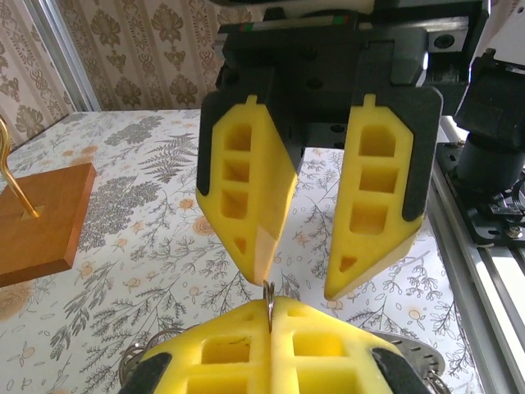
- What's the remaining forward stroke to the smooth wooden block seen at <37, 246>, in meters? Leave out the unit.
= 0.229
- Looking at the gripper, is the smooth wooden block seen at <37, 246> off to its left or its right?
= left
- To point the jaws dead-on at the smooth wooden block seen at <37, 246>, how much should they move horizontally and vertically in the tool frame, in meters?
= left 0.262, down 0.135
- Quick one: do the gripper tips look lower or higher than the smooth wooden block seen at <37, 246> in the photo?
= lower
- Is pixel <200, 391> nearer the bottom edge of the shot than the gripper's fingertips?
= yes
